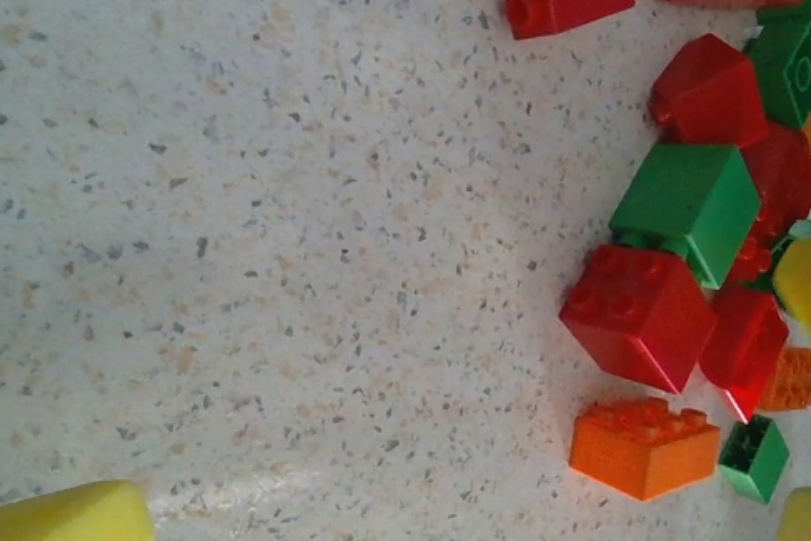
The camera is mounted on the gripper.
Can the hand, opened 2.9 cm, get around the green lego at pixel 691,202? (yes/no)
no
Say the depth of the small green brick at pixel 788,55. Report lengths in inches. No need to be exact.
10 in
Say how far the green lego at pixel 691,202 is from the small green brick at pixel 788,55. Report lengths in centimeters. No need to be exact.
9 cm
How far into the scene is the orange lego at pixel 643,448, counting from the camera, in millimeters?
212 mm
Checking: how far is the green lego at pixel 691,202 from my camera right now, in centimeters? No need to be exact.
21 cm
